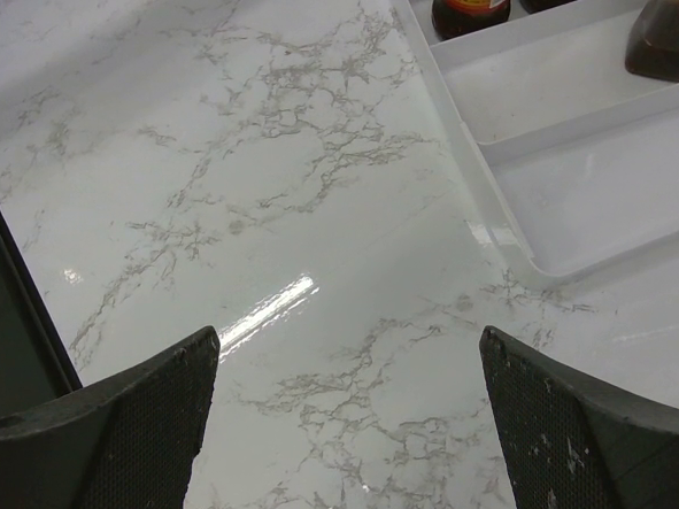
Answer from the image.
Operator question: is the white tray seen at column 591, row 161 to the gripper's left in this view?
Nope
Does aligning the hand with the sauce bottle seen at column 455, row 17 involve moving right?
Yep
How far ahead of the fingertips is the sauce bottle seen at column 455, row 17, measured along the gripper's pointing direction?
315 mm more.
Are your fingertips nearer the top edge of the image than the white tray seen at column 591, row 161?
Nope.
